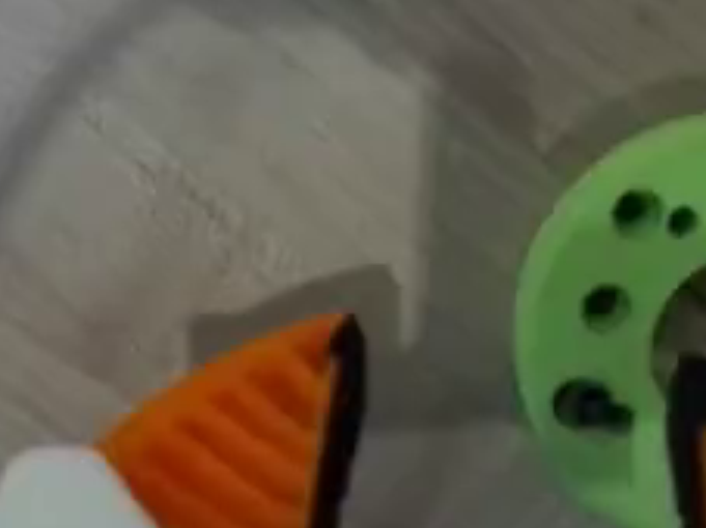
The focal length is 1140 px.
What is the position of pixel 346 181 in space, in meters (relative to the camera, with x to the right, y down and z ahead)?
(-0.001, -0.016, 0.228)

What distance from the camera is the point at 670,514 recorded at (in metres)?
0.215

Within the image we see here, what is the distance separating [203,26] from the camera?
224mm

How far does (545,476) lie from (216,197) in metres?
0.089

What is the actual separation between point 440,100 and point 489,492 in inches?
3.24

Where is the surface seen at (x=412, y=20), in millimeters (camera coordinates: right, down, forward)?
(12, -47, 221)

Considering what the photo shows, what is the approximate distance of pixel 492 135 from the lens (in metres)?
0.224

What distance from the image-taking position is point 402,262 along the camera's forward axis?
230 millimetres

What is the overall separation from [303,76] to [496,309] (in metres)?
0.060

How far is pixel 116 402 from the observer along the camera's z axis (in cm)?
23.9

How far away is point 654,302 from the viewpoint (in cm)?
20.8

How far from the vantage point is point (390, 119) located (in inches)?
8.85

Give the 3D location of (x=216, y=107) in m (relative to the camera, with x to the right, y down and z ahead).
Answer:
(-0.026, -0.030, 0.227)

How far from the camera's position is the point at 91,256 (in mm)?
233

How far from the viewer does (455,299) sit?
0.756 feet

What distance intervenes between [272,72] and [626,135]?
0.070 m

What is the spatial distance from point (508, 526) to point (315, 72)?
0.335 feet
